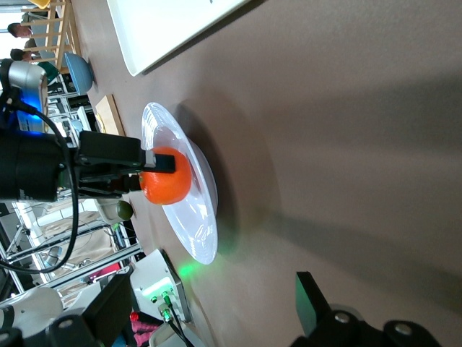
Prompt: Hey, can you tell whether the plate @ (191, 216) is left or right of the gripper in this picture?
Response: left

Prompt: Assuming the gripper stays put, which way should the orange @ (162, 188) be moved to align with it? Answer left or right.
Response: right

